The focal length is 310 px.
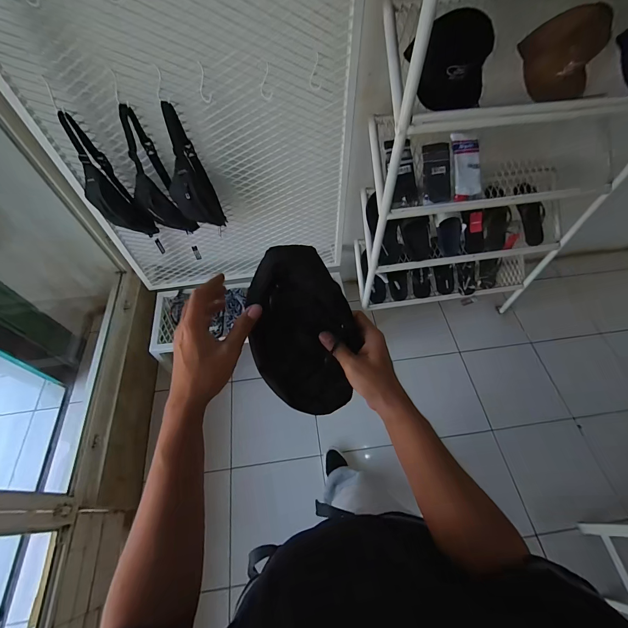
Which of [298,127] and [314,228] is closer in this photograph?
[298,127]

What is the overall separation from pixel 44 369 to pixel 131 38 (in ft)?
4.75

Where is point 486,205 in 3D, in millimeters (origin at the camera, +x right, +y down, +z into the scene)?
(644, -406, 1170)

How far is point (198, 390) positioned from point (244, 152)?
3.182 ft

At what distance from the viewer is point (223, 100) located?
908 mm

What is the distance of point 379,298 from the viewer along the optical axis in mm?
1509

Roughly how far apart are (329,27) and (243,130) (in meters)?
0.37

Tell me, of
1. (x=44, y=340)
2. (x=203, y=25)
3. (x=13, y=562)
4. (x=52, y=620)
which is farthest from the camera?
(x=44, y=340)

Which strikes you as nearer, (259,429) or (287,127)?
(287,127)

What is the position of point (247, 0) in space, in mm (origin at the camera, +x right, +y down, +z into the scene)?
(-157, -737, 735)

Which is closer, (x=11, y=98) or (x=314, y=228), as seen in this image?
(x=11, y=98)

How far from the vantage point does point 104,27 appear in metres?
0.73

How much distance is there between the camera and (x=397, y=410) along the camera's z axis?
38.4cm

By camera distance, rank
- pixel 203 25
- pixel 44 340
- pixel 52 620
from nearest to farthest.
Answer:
pixel 203 25, pixel 52 620, pixel 44 340

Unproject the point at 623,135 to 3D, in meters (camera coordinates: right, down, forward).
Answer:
(0.989, -0.570, 0.997)

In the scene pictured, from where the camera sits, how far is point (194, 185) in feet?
3.47

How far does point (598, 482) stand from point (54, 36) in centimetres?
247.4

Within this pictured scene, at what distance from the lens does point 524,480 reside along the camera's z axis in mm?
1339

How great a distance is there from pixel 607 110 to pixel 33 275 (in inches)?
87.76

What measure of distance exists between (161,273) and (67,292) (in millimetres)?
467

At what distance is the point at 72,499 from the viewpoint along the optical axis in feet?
3.30

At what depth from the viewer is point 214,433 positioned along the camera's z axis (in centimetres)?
141.1

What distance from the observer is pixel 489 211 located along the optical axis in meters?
1.26
